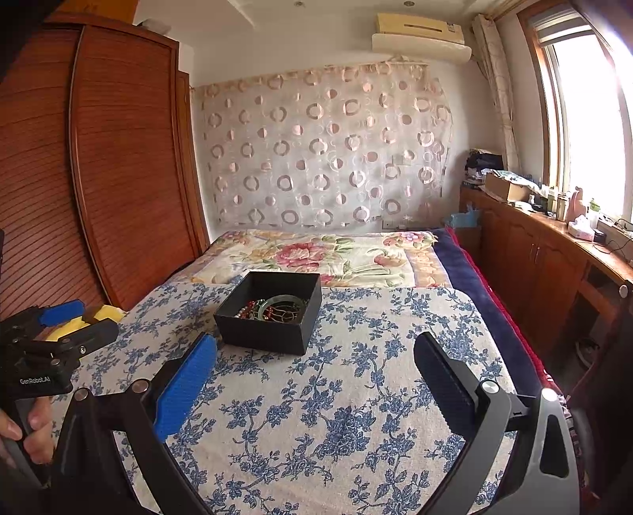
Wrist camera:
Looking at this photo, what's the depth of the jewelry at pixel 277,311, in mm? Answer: 371 millimeters
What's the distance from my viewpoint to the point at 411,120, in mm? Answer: 1674 millimeters
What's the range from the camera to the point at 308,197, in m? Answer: 2.131 meters
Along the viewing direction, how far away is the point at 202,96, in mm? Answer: 1751 millimeters
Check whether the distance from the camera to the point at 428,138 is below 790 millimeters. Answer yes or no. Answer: no
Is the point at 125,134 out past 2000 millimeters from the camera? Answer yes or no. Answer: no
